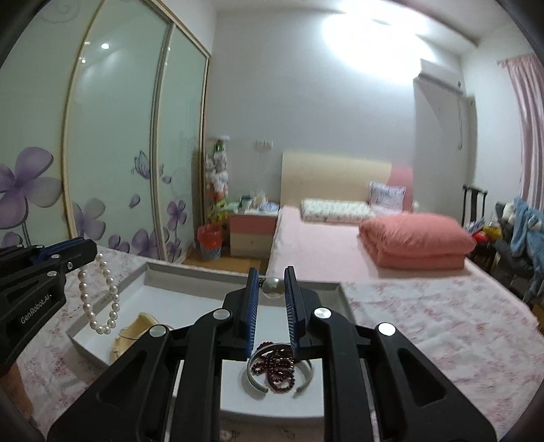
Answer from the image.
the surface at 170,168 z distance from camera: 1565mm
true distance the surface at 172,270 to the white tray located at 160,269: 24mm
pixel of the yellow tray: yellow tray not found
